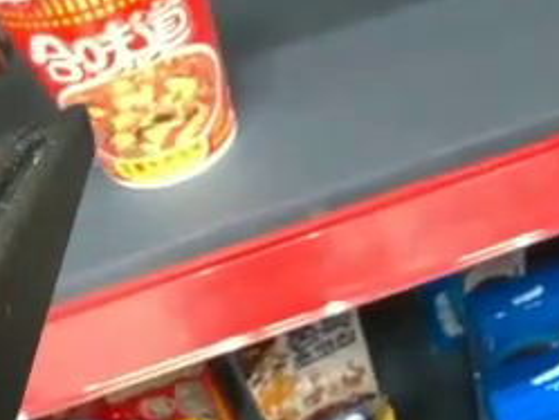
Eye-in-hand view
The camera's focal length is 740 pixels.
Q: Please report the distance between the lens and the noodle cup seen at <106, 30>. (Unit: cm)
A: Around 26.1 centimeters.
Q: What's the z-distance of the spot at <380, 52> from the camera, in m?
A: Around 0.364 meters.
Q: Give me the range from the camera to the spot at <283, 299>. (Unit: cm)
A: Around 30.4 centimeters.
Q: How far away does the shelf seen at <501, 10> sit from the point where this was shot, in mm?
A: Around 370 millimeters.
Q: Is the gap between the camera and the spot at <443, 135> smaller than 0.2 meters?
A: No.
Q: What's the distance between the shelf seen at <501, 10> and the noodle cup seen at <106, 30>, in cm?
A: Around 20.9 centimeters.
